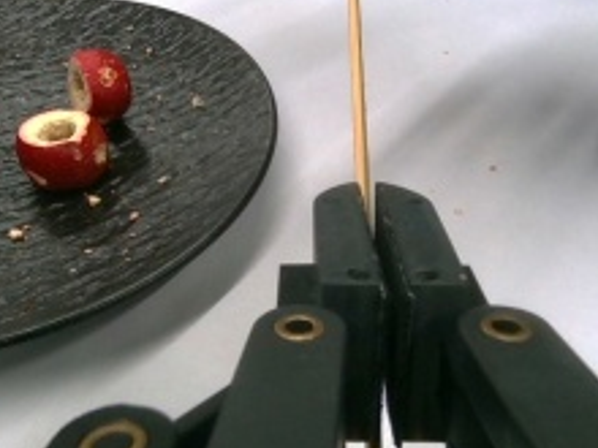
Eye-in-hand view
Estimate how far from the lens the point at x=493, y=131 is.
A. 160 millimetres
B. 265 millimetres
B
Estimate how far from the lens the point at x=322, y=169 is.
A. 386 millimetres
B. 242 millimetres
B
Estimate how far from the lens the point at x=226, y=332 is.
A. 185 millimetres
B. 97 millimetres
A
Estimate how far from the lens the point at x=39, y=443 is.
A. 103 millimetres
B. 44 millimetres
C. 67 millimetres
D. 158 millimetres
D
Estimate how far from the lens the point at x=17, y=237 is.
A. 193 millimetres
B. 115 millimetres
A
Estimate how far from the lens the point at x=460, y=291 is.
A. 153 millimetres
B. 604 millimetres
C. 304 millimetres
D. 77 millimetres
D
